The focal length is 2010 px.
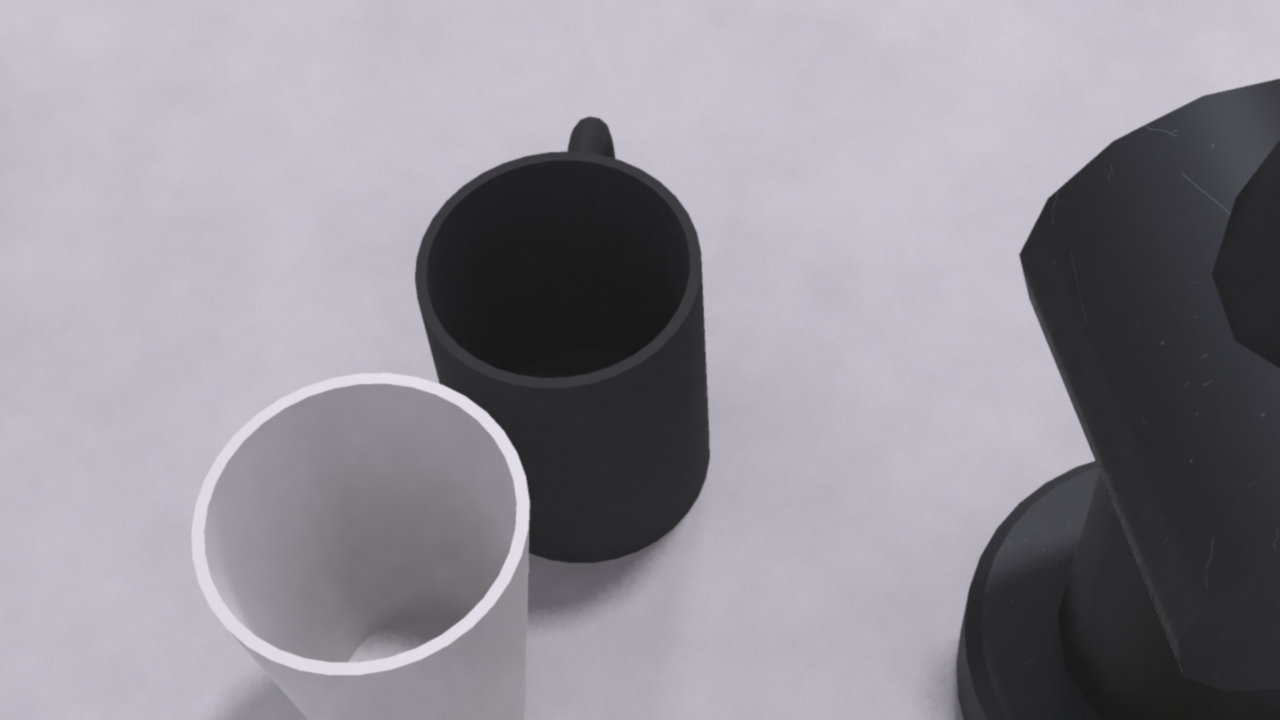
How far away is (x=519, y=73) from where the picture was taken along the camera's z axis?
0.686m

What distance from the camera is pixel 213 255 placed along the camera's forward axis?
2.140 ft

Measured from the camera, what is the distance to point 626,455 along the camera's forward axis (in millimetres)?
539

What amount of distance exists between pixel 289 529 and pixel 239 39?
9.70 inches

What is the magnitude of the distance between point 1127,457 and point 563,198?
0.665 ft

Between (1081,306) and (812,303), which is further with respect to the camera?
(812,303)

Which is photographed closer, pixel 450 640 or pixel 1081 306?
pixel 1081 306

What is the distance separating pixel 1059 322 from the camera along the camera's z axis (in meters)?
0.428

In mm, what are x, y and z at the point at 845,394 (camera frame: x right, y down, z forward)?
(63, 11, 612)

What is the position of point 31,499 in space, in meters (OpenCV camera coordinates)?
(-0.184, 0.042, 0.607)

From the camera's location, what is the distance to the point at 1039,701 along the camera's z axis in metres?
0.519

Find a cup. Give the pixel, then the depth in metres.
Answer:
[373,551], 0.546 metres

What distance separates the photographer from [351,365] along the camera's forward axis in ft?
2.057

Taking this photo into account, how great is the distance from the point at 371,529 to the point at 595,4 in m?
0.242

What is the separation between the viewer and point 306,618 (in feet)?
1.767

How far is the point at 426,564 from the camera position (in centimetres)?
55.5

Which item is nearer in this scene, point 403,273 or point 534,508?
point 534,508

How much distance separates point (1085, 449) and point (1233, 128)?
0.681ft
